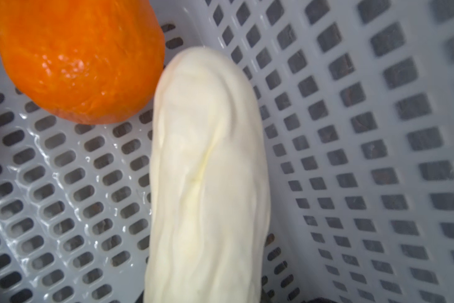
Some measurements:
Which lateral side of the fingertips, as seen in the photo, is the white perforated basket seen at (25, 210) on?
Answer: left
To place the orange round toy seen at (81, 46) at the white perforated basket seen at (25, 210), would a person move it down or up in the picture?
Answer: down
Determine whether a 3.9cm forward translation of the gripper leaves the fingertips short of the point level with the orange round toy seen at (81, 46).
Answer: No
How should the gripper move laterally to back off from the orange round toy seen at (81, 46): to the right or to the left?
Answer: right
